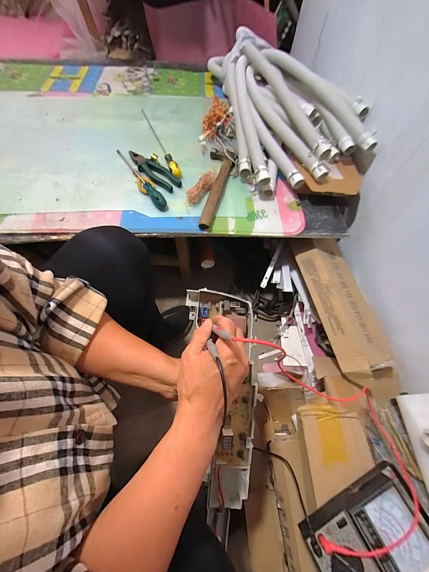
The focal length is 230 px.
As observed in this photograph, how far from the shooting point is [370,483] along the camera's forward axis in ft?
1.200

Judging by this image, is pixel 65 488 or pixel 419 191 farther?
pixel 419 191

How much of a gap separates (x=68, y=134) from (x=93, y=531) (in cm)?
90.4

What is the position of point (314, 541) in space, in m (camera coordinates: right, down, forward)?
(0.143, 0.365, 0.326)

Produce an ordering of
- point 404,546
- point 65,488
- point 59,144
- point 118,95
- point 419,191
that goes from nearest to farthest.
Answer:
point 65,488 < point 404,546 < point 419,191 < point 59,144 < point 118,95

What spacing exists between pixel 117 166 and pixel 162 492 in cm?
73.1

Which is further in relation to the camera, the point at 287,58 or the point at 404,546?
the point at 287,58

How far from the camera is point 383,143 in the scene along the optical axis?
59.9cm

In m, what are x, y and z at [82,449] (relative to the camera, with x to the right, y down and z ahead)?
(-0.139, 0.172, 0.240)

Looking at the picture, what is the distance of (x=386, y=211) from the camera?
590 millimetres

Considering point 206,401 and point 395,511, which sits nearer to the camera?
point 206,401

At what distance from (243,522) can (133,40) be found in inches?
65.76

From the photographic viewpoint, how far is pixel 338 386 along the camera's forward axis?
55.3 centimetres

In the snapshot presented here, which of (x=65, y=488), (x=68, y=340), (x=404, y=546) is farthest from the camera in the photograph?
(x=404, y=546)

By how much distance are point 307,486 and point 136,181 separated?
0.777 metres

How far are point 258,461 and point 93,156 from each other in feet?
3.092

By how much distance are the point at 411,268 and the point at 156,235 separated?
620 millimetres

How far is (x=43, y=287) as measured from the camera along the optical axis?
10.80 inches

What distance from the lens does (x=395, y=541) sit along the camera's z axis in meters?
0.328

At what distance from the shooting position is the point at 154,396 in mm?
662

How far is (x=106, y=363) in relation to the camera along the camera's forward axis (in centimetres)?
30.2

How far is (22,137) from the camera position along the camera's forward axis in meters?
0.697

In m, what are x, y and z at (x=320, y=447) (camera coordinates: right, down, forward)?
(0.200, 0.305, 0.430)
